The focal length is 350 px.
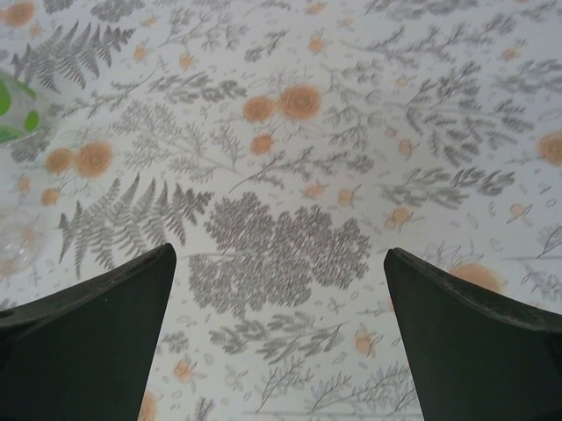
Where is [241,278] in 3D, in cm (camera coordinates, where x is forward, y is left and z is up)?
(29.1, 3.5, -5.8)

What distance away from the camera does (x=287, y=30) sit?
0.36 m

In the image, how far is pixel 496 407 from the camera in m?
0.07

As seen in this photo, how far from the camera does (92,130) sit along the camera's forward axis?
36.1 centimetres

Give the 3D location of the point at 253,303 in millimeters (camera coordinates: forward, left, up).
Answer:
(284, 24, -77)

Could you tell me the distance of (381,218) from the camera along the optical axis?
28.7 cm

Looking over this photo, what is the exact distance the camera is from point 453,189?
28.5 centimetres

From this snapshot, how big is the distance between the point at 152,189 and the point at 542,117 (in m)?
0.35

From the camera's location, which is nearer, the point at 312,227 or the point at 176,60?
the point at 312,227

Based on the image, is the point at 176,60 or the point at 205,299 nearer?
the point at 205,299

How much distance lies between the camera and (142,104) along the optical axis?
0.36m

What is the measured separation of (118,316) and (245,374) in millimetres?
197

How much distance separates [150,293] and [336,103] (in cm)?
25.9

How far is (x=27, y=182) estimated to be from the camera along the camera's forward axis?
35.5 centimetres

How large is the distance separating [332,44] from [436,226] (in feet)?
0.68

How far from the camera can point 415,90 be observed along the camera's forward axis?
316mm

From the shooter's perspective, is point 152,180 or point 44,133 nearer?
point 152,180

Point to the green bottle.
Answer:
(10, 110)
